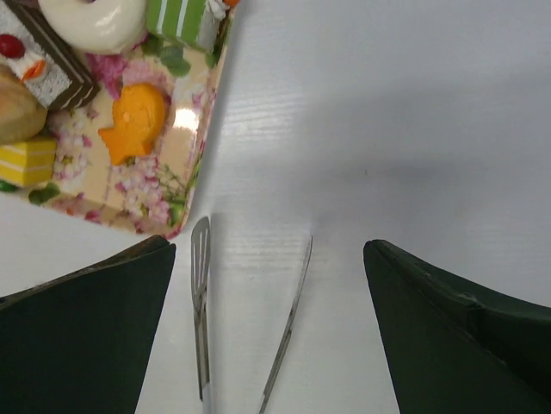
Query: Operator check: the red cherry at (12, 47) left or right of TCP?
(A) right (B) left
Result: B
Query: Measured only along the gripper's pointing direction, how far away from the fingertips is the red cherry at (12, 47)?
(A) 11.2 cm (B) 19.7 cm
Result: A
